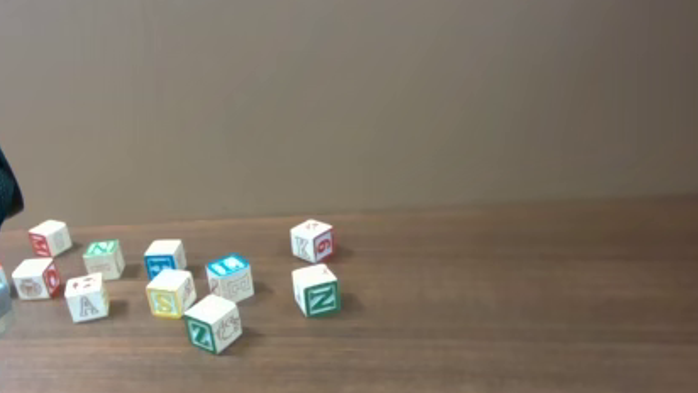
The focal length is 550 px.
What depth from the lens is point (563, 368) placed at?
1.248 feet

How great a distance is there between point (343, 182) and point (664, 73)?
1.090 ft

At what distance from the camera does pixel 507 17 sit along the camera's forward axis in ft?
1.87

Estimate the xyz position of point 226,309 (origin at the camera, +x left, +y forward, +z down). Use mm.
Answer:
(94, 408, 86)

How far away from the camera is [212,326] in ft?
1.29

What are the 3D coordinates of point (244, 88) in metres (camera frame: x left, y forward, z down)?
(0.114, 0.590, -0.116)

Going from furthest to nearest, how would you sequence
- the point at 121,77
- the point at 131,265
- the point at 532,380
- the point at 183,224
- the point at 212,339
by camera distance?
the point at 183,224 → the point at 121,77 → the point at 131,265 → the point at 212,339 → the point at 532,380

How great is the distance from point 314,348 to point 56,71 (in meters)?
0.43

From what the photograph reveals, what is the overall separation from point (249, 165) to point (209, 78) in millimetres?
105

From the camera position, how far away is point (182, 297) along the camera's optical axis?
1.455 feet

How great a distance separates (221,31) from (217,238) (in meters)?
0.22

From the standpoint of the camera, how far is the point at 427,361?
390mm

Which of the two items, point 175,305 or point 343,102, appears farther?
point 343,102

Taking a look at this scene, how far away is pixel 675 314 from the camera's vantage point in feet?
1.43

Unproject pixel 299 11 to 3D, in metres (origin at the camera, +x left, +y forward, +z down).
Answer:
(0.053, 0.563, -0.186)

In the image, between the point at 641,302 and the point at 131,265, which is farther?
the point at 131,265

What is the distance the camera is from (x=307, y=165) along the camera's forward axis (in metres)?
0.62

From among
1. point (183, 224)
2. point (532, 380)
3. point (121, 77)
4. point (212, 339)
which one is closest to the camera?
point (532, 380)

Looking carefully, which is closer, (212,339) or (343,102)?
(212,339)

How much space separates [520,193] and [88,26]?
0.50 m

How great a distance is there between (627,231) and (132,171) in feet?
1.72

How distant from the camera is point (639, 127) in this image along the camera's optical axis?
61.1cm

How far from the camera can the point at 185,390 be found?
365mm
